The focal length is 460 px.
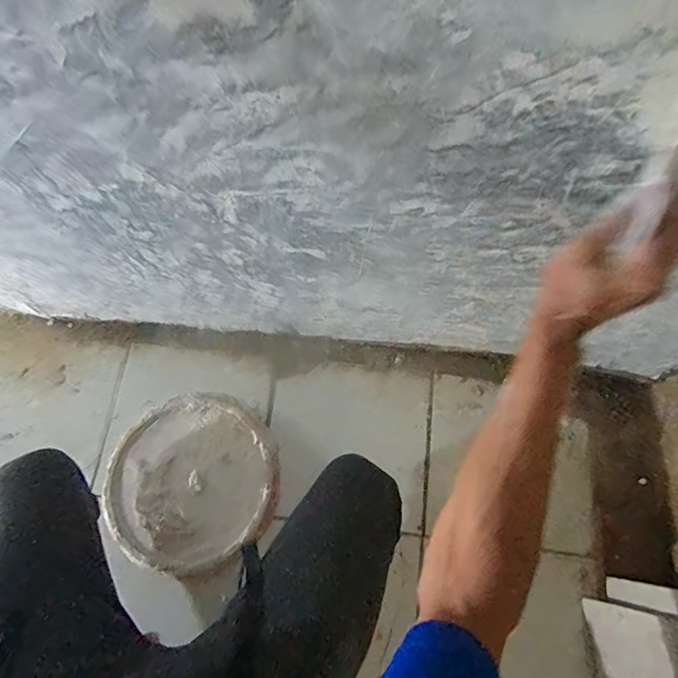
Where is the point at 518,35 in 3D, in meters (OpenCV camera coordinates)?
(0.126, -0.213, 0.323)

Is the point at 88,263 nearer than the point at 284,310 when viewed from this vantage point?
Yes

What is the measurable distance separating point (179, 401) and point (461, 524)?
2.090 ft

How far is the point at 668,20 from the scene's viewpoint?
0.305 metres

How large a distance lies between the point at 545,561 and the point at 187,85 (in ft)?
3.012

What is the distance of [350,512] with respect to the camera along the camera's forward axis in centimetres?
65.4

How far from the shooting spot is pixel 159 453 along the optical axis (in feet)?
2.791

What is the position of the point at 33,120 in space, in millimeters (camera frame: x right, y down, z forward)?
(-292, -208, 440)

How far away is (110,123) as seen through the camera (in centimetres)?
43.1

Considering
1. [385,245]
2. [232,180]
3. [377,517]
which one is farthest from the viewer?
[377,517]

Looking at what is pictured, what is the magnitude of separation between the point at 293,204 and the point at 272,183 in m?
0.038

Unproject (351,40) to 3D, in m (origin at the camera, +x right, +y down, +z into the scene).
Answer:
(0.009, -0.217, 0.335)

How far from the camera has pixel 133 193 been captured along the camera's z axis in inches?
21.09

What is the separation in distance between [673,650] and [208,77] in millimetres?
912

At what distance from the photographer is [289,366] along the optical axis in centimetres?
91.5

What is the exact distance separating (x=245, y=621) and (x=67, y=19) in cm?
62.9

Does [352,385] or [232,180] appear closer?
[232,180]

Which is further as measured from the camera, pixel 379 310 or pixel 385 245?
pixel 379 310

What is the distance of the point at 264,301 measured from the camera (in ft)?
2.558

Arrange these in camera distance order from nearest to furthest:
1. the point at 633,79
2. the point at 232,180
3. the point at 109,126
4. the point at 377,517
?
the point at 633,79 → the point at 109,126 → the point at 232,180 → the point at 377,517

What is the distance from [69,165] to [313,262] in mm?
305

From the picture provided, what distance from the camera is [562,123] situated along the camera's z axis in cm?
38.8

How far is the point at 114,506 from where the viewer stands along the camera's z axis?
0.825 metres
